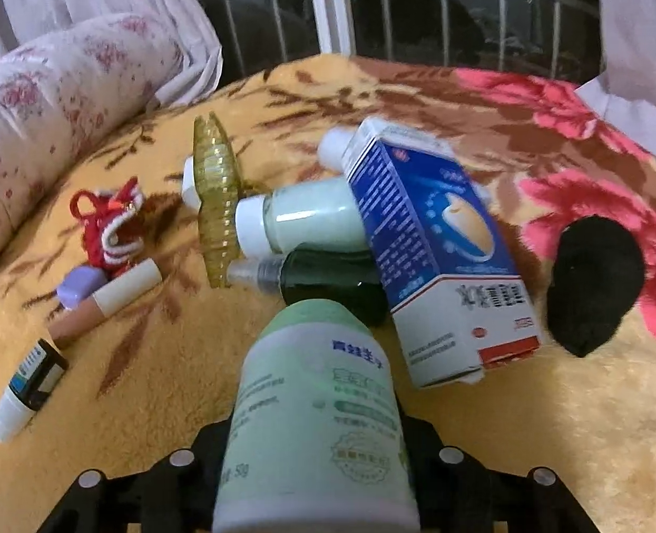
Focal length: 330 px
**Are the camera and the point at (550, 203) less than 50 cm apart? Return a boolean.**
True

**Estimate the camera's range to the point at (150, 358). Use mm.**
132

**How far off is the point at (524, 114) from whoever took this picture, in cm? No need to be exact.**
32

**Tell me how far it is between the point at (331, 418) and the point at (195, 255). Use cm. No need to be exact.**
16

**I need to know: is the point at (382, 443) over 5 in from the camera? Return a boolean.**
False

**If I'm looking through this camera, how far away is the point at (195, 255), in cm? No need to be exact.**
20

